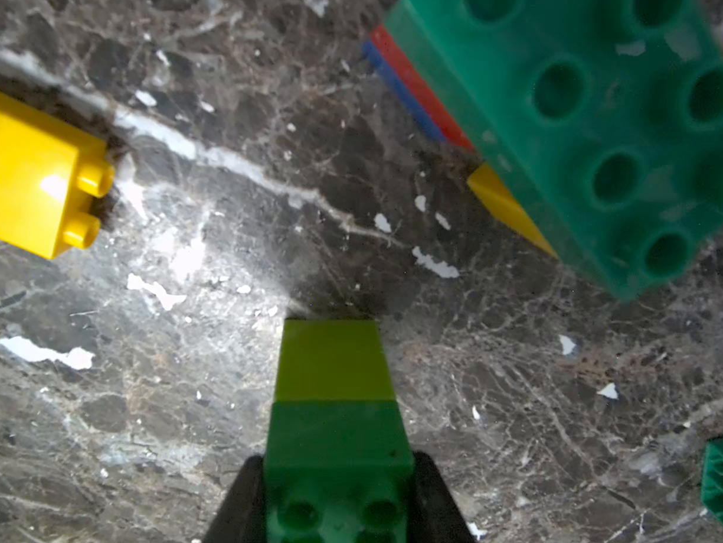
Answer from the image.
Input: Seen from my wrist camera, is the lime plastic brick above or below my line, and how far? No need to be exact. Answer in a sentence.
Output: To line the gripper up with the lime plastic brick in its own frame, it must move 9 millimetres up.
Input: Ignoring left-right and up-down, how far ahead of the fingers along the approach axis is the lime plastic brick? No need to be exact. Answer in a sentence.
Output: Looking down the gripper's axis, the fingertips are behind the lime plastic brick by 25 millimetres.
